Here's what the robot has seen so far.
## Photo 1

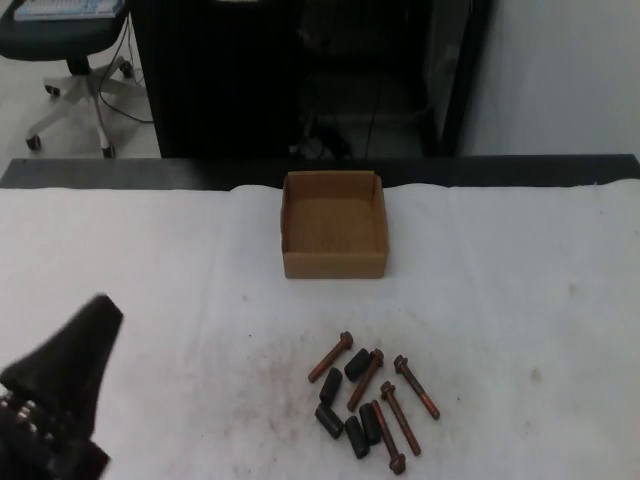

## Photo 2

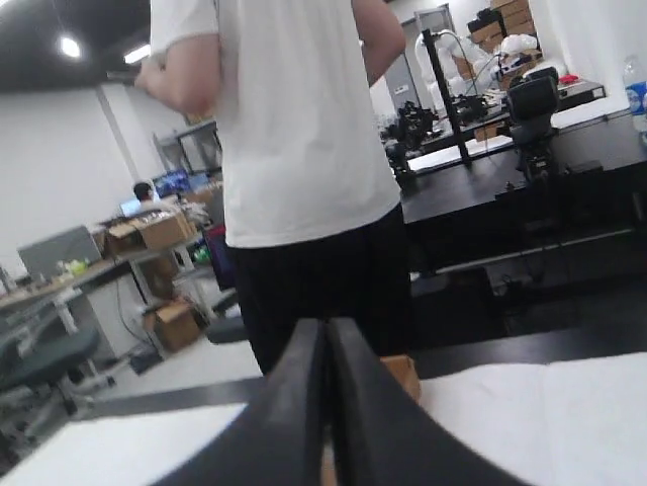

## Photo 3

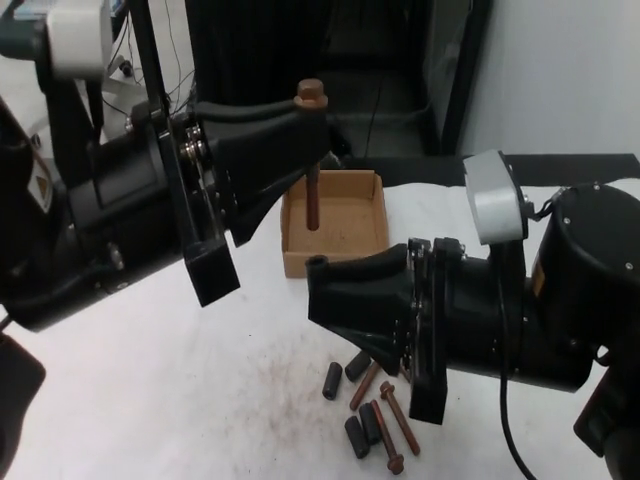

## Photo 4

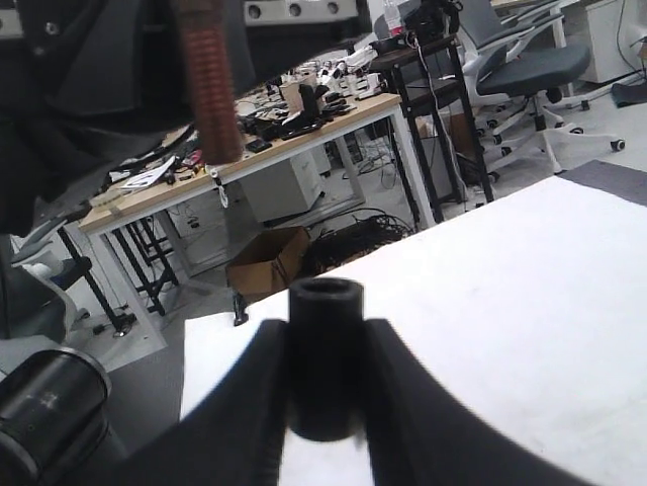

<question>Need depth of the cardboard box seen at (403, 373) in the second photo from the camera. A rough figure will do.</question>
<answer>0.6 m</answer>
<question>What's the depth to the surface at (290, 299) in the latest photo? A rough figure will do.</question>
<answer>0.1 m</answer>
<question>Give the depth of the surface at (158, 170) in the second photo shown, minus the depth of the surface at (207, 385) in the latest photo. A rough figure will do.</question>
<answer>4.9 m</answer>
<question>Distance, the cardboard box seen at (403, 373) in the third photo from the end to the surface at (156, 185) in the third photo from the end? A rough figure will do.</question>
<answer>4.9 m</answer>
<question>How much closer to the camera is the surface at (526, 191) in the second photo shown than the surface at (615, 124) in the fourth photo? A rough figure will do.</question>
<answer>1.5 m</answer>
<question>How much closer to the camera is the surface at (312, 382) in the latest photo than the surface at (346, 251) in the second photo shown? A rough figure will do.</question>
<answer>0.7 m</answer>
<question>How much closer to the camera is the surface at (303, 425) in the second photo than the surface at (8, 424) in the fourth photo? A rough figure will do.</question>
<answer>0.3 m</answer>
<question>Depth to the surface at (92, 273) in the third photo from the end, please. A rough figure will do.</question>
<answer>3.5 m</answer>
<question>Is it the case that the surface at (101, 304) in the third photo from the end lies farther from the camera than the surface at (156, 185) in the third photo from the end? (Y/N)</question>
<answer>N</answer>
